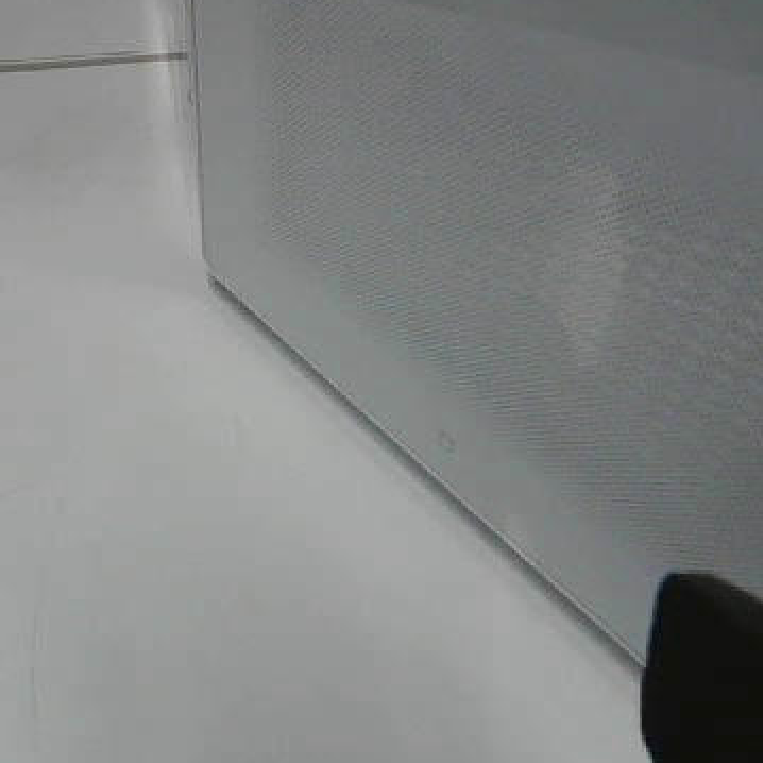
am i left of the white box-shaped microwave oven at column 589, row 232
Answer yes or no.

Yes.

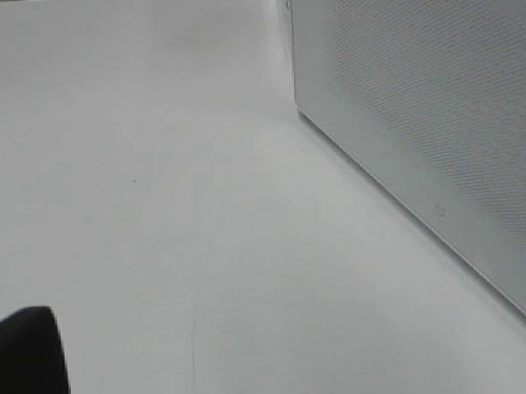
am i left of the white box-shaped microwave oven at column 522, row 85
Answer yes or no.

Yes.

